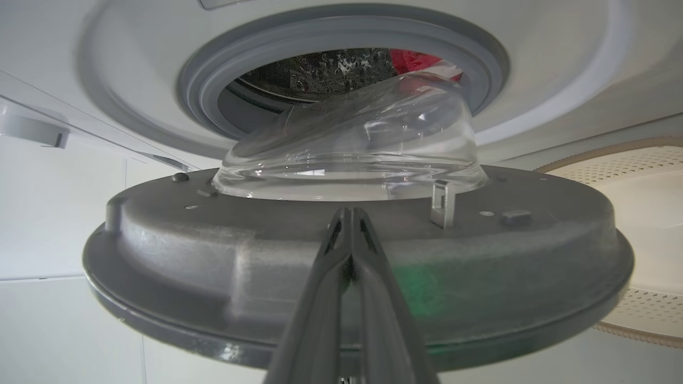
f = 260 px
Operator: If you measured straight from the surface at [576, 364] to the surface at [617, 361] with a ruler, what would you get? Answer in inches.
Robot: 2.7
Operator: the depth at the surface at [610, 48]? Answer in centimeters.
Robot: 13.9
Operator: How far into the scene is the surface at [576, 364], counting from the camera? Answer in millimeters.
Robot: 433
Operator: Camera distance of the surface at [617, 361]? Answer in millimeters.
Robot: 378
